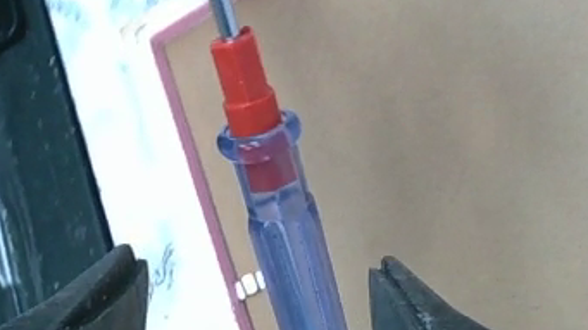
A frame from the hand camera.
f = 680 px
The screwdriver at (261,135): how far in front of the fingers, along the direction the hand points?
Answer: approximately 0.027 m
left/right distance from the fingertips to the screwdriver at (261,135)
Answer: right: 0.001 m
